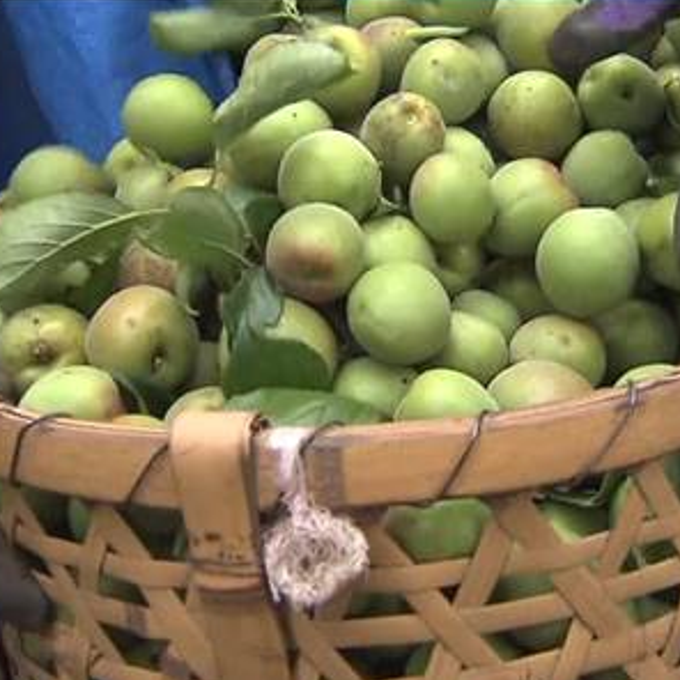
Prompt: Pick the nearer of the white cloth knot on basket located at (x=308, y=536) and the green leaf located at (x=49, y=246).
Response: The white cloth knot on basket.

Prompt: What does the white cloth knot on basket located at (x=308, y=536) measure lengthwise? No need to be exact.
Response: 0.06 meters.

